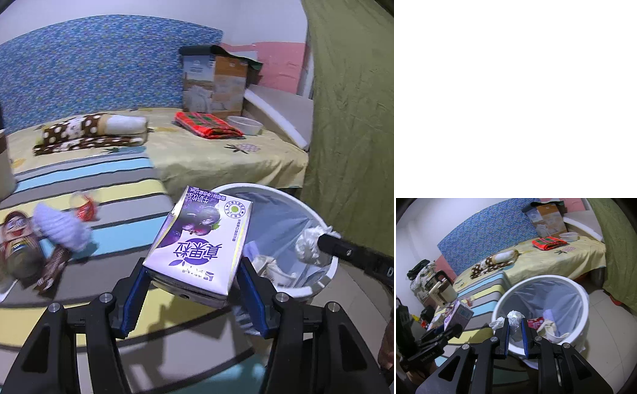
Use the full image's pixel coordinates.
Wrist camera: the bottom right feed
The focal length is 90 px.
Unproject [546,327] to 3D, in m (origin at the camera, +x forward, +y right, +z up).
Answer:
(0.236, 0.091, -0.081)

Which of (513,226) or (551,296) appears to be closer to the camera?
(551,296)

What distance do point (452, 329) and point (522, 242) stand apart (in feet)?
4.774

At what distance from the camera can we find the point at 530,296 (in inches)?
12.85

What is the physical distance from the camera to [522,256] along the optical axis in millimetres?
780

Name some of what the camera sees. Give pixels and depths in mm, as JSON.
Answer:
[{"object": "red packet", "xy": [535, 321], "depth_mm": 306}, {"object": "crumpled white wrapper", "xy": [515, 318], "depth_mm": 125}]

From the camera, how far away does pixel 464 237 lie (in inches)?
44.39

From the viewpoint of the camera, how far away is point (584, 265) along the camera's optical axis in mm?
485

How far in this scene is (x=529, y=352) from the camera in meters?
0.064

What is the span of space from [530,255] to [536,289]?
0.540 m

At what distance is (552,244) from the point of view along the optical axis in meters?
0.647

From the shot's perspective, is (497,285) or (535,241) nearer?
(497,285)

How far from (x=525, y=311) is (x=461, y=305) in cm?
24.8

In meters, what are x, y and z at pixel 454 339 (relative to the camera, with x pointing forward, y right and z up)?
(0.241, -0.195, -0.136)

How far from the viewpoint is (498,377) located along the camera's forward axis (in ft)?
0.506

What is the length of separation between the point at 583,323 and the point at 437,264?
1.938 m

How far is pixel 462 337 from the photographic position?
235 millimetres

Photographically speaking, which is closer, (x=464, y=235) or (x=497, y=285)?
(x=497, y=285)
